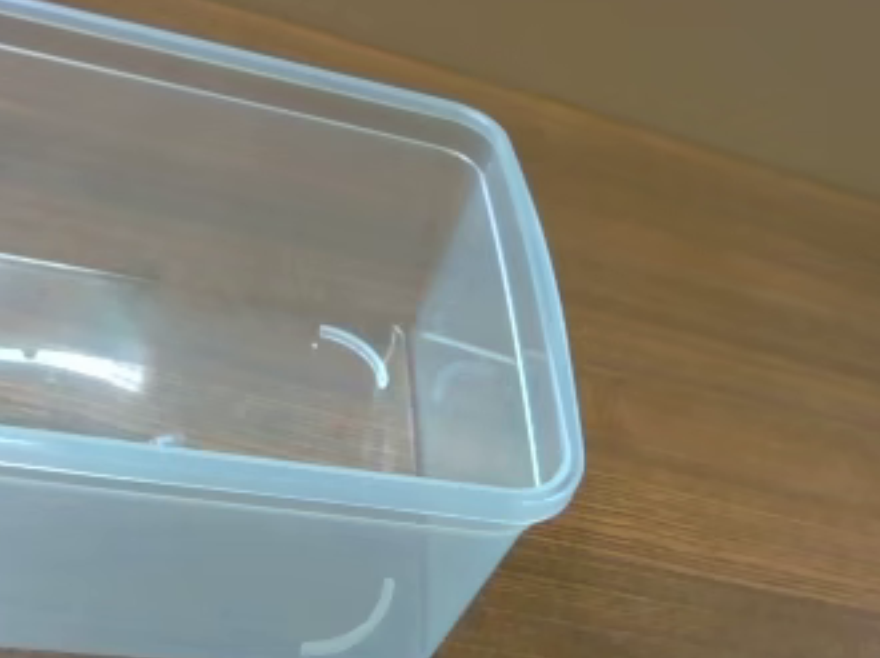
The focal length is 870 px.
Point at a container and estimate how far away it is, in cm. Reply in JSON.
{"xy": [89, 366], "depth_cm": 30.6}
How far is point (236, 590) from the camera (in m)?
0.211
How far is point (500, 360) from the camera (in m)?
0.246
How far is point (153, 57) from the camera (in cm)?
27.9
